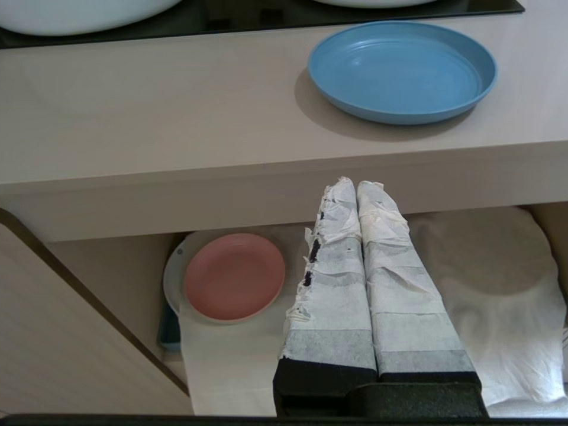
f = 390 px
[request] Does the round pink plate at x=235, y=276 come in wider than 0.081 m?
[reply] Yep
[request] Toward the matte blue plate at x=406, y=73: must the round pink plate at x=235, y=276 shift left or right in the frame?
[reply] Right
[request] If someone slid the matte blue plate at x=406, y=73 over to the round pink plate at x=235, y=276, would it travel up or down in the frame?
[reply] Down
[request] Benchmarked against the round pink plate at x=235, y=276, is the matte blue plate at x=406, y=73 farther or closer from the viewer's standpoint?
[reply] Closer
